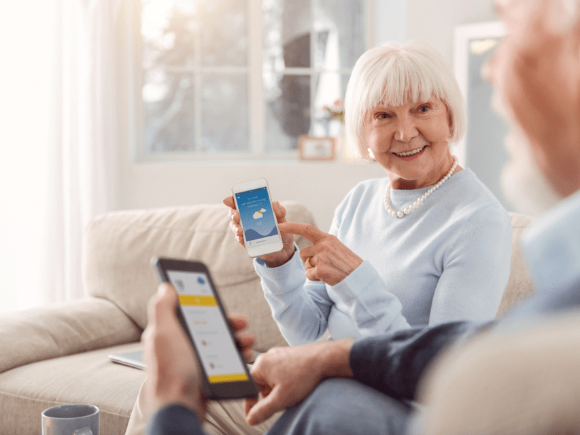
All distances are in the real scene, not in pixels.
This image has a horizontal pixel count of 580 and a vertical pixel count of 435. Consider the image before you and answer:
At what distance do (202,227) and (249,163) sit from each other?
1260mm

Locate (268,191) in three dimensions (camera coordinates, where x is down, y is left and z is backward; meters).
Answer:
(-0.06, 0.05, -1.28)

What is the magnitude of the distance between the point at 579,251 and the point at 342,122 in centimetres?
303

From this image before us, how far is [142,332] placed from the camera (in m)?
2.18

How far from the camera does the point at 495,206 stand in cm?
123

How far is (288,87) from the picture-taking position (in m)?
3.63

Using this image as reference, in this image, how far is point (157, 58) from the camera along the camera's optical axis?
3.52 metres

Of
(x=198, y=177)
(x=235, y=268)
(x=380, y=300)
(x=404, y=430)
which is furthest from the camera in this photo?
(x=198, y=177)

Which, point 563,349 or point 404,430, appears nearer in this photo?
point 563,349

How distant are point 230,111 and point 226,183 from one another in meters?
0.55

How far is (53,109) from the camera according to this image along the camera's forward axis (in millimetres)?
2937

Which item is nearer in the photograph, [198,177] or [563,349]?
[563,349]

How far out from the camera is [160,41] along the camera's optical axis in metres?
3.52

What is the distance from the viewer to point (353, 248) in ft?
4.59

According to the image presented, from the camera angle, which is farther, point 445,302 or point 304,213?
point 304,213

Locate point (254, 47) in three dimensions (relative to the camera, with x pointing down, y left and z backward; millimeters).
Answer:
(-1016, 212, -3535)

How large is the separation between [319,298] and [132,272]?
0.98 m

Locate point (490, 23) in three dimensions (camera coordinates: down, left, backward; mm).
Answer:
(-1072, -1107, -3260)

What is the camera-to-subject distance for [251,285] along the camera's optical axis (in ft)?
6.70

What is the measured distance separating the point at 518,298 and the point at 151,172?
7.44 ft

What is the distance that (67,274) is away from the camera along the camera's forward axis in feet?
9.83

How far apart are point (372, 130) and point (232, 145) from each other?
2.37 meters

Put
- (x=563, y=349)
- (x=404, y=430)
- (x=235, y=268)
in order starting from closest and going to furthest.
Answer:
(x=563, y=349) < (x=404, y=430) < (x=235, y=268)
